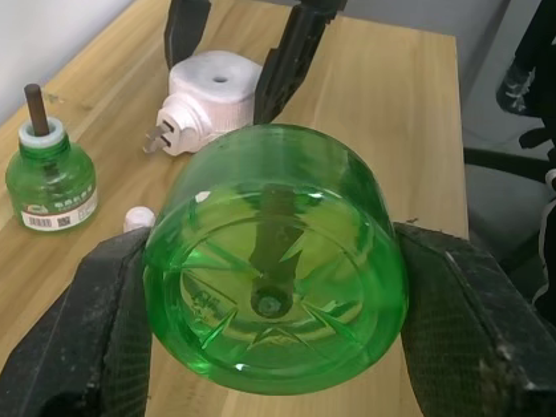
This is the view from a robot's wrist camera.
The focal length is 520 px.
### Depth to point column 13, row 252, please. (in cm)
24

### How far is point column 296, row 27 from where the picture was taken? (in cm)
26

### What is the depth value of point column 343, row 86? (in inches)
15

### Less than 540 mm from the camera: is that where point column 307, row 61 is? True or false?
true

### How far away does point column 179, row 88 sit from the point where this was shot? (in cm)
31

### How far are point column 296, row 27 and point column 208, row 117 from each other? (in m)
0.08

